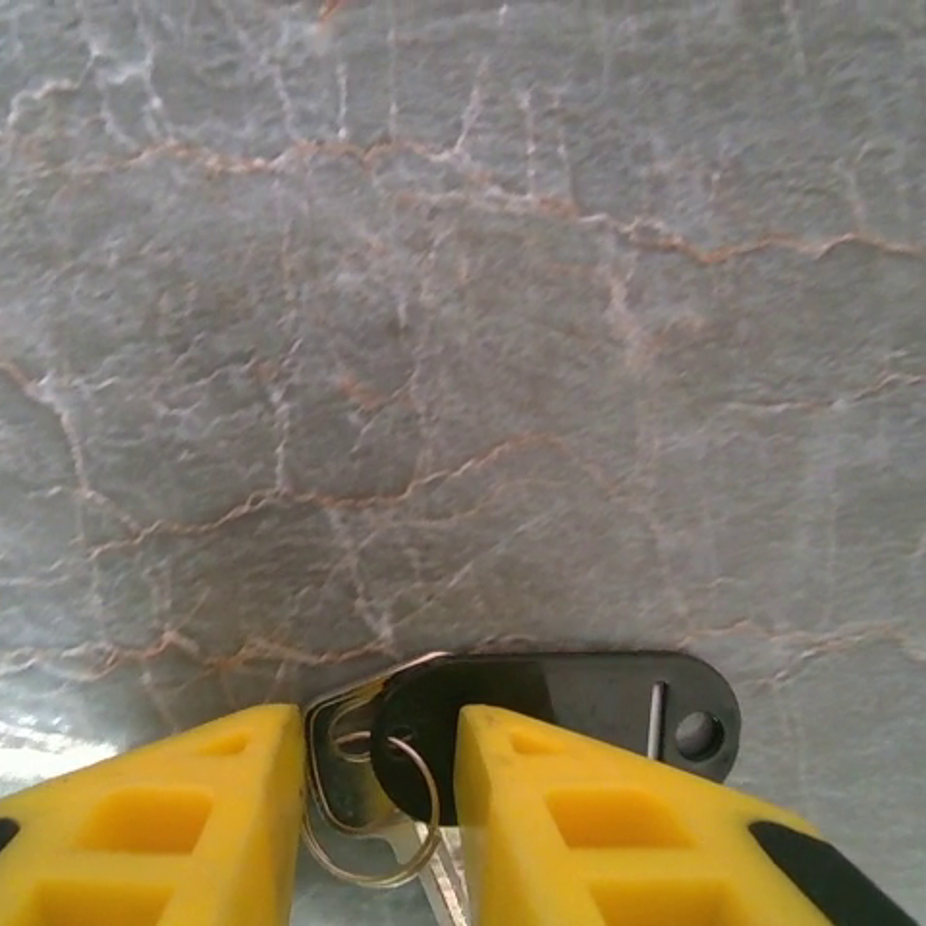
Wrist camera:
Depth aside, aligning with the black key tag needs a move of 0.04 meters right and 0.00 meters up.
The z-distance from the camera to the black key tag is 0.10 meters.
